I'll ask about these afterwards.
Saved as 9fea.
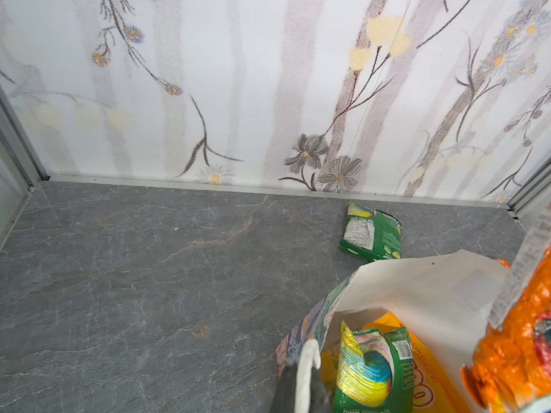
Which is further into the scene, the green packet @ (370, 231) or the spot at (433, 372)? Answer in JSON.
{"value": "green packet @ (370, 231)"}

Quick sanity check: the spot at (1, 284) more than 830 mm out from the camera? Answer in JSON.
{"value": false}

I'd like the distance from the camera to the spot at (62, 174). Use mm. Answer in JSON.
{"value_mm": 570}

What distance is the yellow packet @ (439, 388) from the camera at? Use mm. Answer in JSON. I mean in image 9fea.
{"value_mm": 298}

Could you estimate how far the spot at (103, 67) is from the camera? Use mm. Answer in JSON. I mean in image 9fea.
{"value_mm": 454}

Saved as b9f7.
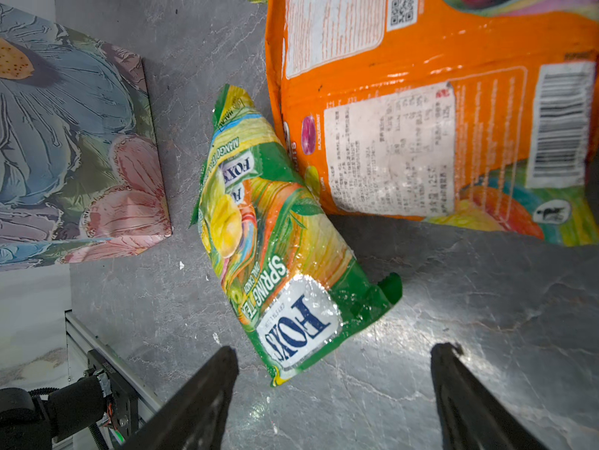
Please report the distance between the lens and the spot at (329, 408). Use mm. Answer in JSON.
{"value_mm": 170}

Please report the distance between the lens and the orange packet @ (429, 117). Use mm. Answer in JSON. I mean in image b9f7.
{"value_mm": 88}

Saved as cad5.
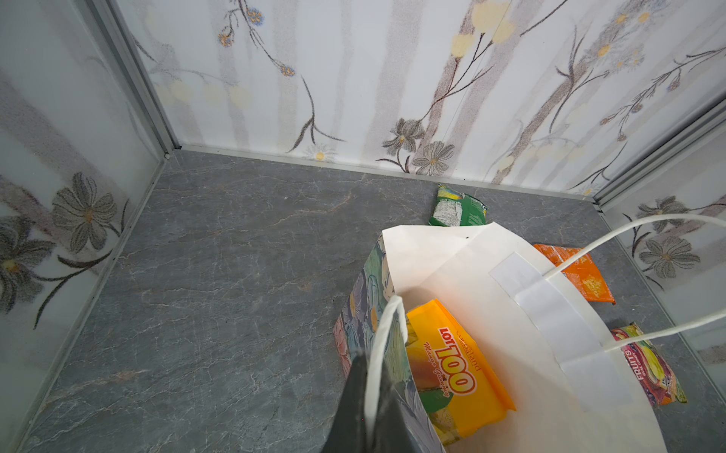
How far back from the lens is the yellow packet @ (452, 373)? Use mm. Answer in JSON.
{"value_mm": 288}

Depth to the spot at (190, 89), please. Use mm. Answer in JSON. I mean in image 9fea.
{"value_mm": 492}

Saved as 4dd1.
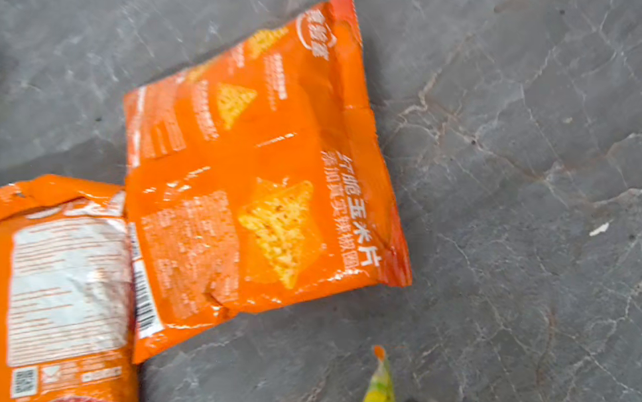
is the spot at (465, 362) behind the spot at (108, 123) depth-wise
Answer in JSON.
{"value": false}

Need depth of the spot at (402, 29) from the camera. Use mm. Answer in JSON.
{"value_mm": 220}

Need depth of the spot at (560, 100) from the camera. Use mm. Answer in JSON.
{"value_mm": 187}

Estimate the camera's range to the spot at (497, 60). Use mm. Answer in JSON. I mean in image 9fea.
{"value_mm": 510}

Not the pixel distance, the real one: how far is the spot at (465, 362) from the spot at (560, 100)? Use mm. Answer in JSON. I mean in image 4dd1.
{"value_mm": 115}

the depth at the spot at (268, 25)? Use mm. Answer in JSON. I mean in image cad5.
{"value_mm": 405}

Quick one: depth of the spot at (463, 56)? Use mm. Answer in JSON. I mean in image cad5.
{"value_mm": 472}

